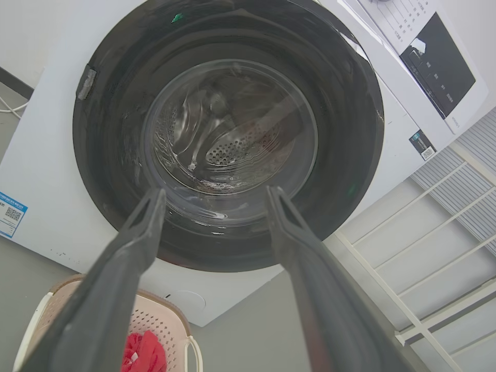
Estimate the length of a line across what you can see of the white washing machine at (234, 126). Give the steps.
Real span: about 62.1 cm
Opposite edges: (56, 46), (383, 194)
Apparent span = sqrt((383 - 56)^2 + (194 - 46)^2) = 359 px
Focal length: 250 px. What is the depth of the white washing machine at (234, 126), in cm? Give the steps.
Depth = focal length * real span / apparent span = 250 * 62.1 / 359 = 43.2 cm
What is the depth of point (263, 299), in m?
1.044
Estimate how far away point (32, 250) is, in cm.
57.7
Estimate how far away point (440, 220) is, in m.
1.604
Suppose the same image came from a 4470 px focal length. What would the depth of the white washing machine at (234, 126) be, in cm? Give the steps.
Depth = focal length * real span / apparent span = 4470 * 62.1 / 359 = 773.2 cm
